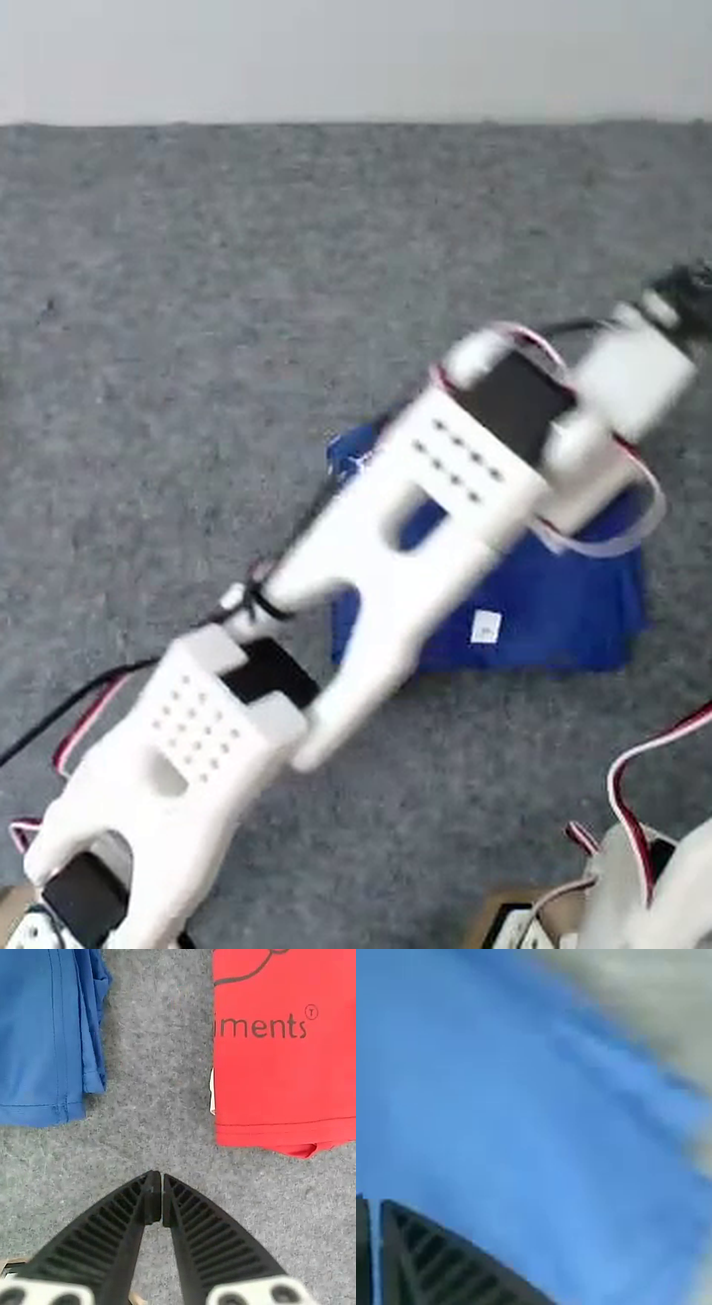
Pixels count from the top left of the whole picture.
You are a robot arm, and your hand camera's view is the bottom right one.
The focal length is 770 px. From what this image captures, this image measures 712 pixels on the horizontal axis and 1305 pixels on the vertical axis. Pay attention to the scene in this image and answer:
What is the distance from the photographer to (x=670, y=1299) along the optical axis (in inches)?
8.02

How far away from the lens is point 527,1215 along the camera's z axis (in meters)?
0.20

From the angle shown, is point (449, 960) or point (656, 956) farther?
point (656, 956)

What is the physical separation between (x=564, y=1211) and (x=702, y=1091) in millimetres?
53

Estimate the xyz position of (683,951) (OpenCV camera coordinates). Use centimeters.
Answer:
(3.9, -4.7, 21.3)

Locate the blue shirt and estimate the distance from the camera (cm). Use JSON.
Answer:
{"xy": [384, 1054], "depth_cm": 19.0}

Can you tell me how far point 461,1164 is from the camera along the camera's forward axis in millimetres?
194

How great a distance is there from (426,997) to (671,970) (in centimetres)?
6.8

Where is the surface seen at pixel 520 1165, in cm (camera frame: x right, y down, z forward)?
(-0.3, 1.0, 19.5)

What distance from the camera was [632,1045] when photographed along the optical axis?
202 millimetres

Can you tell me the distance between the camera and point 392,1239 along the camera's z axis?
4.79 inches

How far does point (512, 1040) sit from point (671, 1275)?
70 millimetres

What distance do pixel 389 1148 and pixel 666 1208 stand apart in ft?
0.23

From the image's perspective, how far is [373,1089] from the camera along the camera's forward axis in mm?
191

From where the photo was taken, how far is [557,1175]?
0.20 meters

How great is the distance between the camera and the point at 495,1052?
0.630ft
